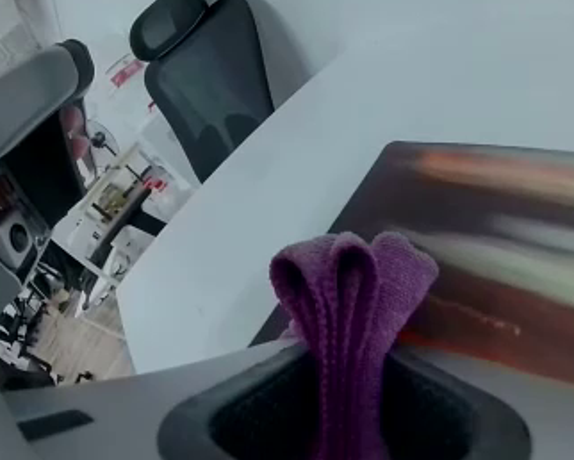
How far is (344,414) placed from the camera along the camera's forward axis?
0.09 meters

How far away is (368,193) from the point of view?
19.0 cm

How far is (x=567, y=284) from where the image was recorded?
0.08m

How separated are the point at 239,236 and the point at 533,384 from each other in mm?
242

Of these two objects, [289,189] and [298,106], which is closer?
[289,189]

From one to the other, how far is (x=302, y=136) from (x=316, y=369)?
279 millimetres

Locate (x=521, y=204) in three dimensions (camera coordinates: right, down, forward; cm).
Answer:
(12.7, -1.2, 11.2)

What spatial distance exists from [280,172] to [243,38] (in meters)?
0.49

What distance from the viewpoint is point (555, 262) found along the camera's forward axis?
8.7 centimetres

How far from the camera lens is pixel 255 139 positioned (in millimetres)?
403

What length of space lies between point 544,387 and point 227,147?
35.07 inches

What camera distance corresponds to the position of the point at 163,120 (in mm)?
1305

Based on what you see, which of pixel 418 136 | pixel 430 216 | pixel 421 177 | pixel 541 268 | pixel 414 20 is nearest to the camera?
pixel 541 268

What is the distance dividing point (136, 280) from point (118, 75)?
50.98 inches

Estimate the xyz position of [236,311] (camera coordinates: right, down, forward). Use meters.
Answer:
(-0.039, 0.060, 0.205)

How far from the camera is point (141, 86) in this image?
1227 mm

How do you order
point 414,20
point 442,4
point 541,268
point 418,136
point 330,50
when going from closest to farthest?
point 541,268 < point 418,136 < point 442,4 < point 414,20 < point 330,50

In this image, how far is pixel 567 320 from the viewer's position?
0.239 ft

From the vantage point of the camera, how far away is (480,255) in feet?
0.38

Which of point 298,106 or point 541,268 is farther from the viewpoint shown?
point 298,106

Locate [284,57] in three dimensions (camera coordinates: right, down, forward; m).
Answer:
(-0.024, -0.441, 0.624)

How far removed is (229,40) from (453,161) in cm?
66.6

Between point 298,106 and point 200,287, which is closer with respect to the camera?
point 200,287
